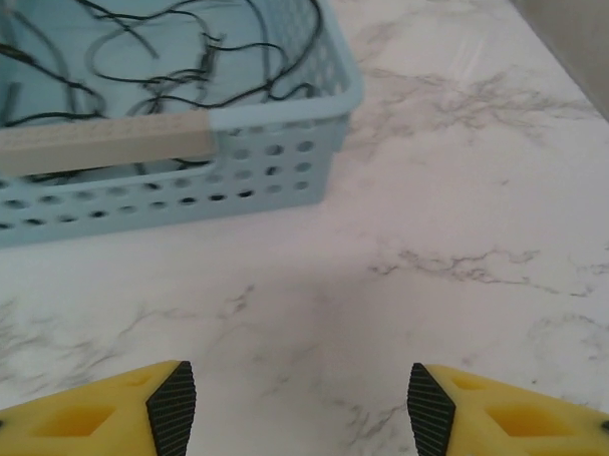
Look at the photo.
Report the depth value at point x=127, y=66. Give it in cm. Number only.
Answer: 28.6
Looking at this photo, what's the depth of point x=282, y=135? Give it in cm. Number only.
Answer: 16.7
Compare the depth of point x=306, y=32 and point x=72, y=82; which is closer to the camera?
Answer: point x=306, y=32
How far does point x=92, y=281 sit from point x=306, y=32? Give it in cm. Number only.
Answer: 17.6
Point x=488, y=195 and point x=92, y=281: which is further from the camera?
Answer: point x=488, y=195
